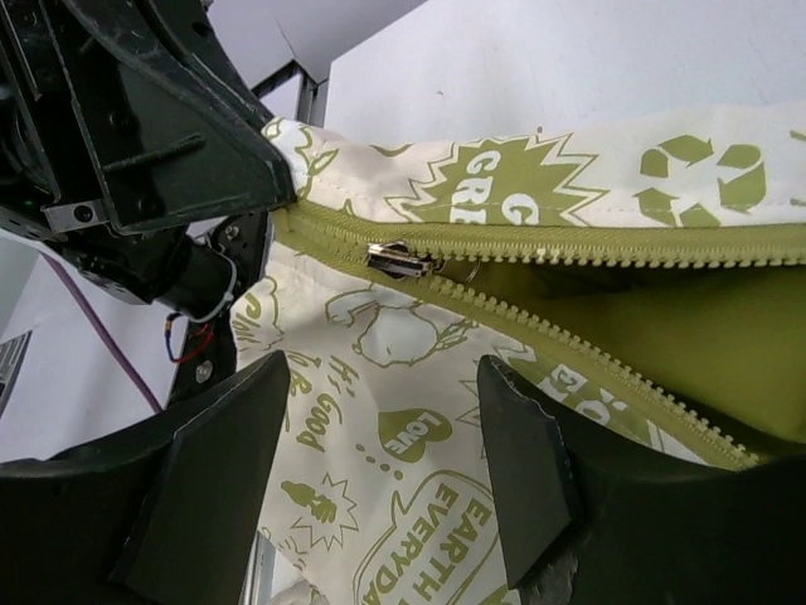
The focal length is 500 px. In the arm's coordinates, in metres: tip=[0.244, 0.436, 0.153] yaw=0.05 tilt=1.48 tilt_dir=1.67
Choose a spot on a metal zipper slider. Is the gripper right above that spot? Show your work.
Metal zipper slider: pixel (401, 259)
Where the gripper would land: (423, 395)
Error right in the picture ≈ 0.019 m (as if seen from straight overhead; perspective puts the point's pixel left of the landing spot)
Error up in the picture ≈ 0.020 m
Picture right, in the arm's axes = (cos(yaw), sin(yaw)) = (cos(0.05), sin(0.05)) = (0.999, 0.050)
Picture up, in the arm's axes = (-sin(yaw), cos(yaw)) = (-0.050, 0.999)
Move = error right · picture right + error up · picture up = 0.019 · (0.999, 0.050) + 0.020 · (-0.050, 0.999) = (0.018, 0.021) m
Target = tip + move = (0.244, 0.436) + (0.018, 0.021) = (0.262, 0.457) m
Length of the move = √(0.018² + 0.021²) = 0.028 m
Lined up (within 0.02 m)? 0.028 ≥ 0.02, so no
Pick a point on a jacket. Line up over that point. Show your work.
Jacket: pixel (416, 506)
Where the gripper would land: (423, 395)
Error right in the picture ≈ -0.022 m
Error up in the picture ≈ -0.027 m
Picture right, in the arm's axes = (cos(yaw), sin(yaw)) = (cos(0.05), sin(0.05)) = (0.999, 0.050)
Picture up, in the arm's axes = (-sin(yaw), cos(yaw)) = (-0.050, 0.999)
Move = error right · picture right + error up · picture up = -0.022 · (0.999, 0.050) + (-0.027) · (-0.050, 0.999) = (-0.021, -0.028) m
Target = tip + move = (0.244, 0.436) + (-0.021, -0.028) = (0.223, 0.408) m
Length of the move = √((-0.021)² + (-0.028)²) = 0.035 m
Lined up before the move (within 0.02 m)? 0.035 ≥ 0.02, so no
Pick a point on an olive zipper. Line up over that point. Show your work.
Olive zipper: pixel (605, 246)
Where the gripper would land: (423, 395)
Error right in the picture ≈ 0.070 m
Error up in the picture ≈ 0.014 m
Picture right, in the arm's axes = (cos(yaw), sin(yaw)) = (cos(0.05), sin(0.05)) = (0.999, 0.050)
Picture up, in the arm's axes = (-sin(yaw), cos(yaw)) = (-0.050, 0.999)
Move = error right · picture right + error up · picture up = 0.070 · (0.999, 0.050) + 0.014 · (-0.050, 0.999) = (0.069, 0.017) m
Target = tip + move = (0.244, 0.436) + (0.069, 0.017) = (0.313, 0.453) m
Length of the move = √(0.069² + 0.017²) = 0.071 m
Lined up before the move (within 0.02 m)? 0.071 ≥ 0.02, so no
